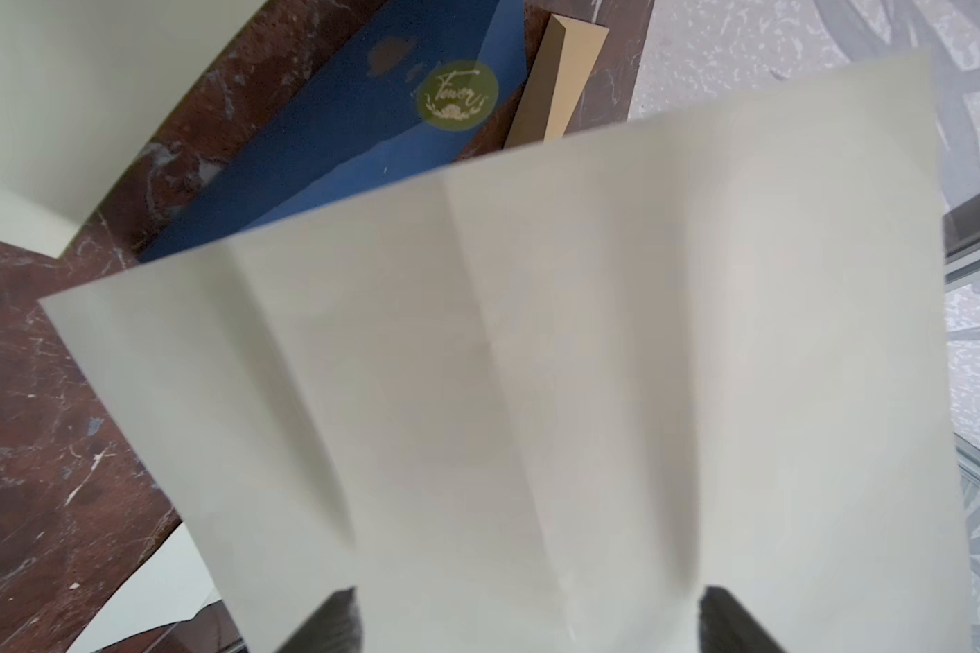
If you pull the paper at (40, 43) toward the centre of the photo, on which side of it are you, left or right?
right
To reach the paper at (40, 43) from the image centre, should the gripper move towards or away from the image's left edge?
towards
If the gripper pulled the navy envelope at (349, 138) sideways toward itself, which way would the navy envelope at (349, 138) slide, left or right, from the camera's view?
right
